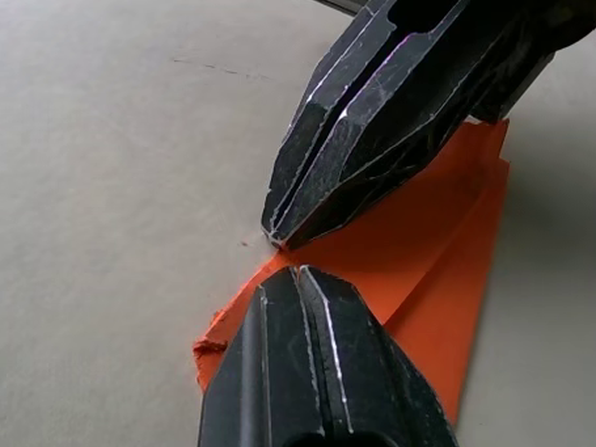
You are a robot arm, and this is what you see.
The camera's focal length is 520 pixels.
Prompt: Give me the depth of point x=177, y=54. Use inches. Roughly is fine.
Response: 6 in

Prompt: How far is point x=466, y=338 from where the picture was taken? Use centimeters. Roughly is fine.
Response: 11 cm

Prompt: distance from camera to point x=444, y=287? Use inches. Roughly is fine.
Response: 5 in

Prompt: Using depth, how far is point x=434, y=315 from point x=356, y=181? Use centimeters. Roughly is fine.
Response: 3 cm

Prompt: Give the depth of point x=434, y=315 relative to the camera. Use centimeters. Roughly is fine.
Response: 11 cm

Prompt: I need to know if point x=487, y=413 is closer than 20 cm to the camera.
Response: yes

